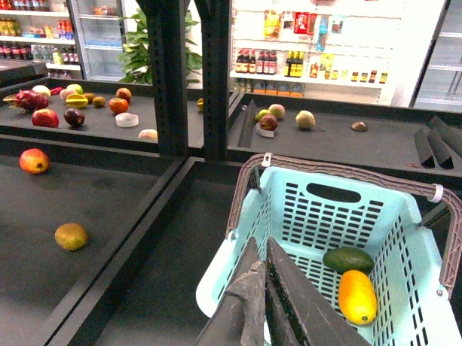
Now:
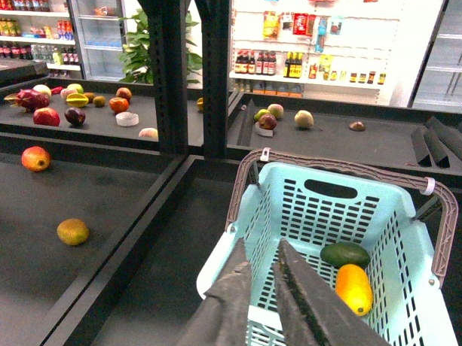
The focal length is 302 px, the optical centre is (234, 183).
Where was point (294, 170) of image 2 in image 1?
[296, 174]
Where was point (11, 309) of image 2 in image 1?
[7, 317]
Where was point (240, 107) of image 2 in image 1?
[240, 107]
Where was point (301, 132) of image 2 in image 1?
[302, 132]
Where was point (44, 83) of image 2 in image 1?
[44, 84]
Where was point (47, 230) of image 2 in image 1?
[44, 235]
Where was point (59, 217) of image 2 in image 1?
[57, 221]
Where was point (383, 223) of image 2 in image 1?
[387, 228]
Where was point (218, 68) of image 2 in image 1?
[218, 68]
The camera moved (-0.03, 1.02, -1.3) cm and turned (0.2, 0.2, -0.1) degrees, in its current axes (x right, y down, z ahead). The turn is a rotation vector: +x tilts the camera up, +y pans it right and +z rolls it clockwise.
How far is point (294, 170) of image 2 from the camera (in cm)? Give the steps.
In image 1: (296, 174)
Lens distortion: small
With the camera's turn undone = (296, 174) rotated by (-0.2, -0.2, 0.1) degrees = (295, 175)
Shift in y = 175 - 170 = 5 px, too small to triangulate
Depth by eye ≈ 63.3 cm
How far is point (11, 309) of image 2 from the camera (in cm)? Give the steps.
In image 1: (7, 317)
Lens distortion: small
With the camera's turn undone = (7, 317) rotated by (-0.2, -0.2, 0.1) degrees = (5, 318)
Shift in y = 318 - 309 = 9 px, too small to triangulate
Depth by eye ≈ 54.2 cm
